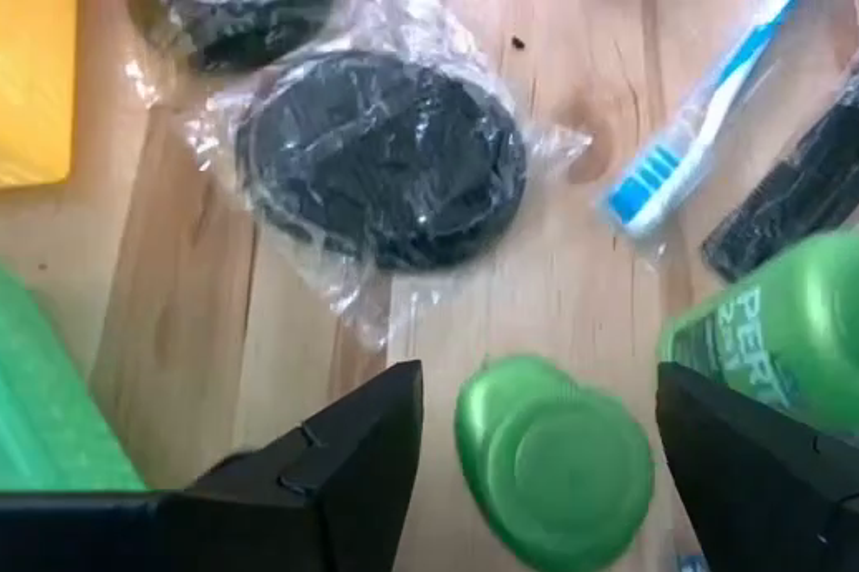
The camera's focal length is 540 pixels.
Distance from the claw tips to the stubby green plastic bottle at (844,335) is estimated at 55 mm.
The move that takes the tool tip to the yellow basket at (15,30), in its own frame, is 166 mm to the left, 79 mm up and 96 mm forward.
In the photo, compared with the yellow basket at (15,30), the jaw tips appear lower.
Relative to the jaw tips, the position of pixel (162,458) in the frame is lower.
